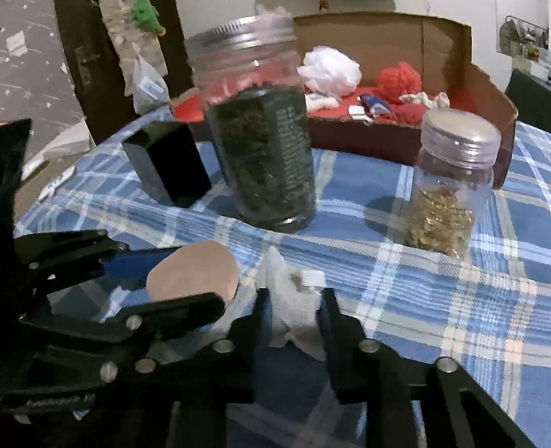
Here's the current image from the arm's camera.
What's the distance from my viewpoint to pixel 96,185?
The range from the camera to pixel 96,185 is 303 millimeters.
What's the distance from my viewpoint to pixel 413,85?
The range from the camera to pixel 413,85 is 276 millimeters.
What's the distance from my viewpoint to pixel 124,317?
The range from the camera to pixel 124,317 is 92 millimeters.
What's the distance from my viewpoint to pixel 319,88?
The range from the camera to pixel 319,88 is 332 millimeters.
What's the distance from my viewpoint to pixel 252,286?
The range from the camera to pixel 252,286 is 142 millimeters.
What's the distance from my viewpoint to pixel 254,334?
The range from the camera to pixel 254,334 is 85 millimeters.
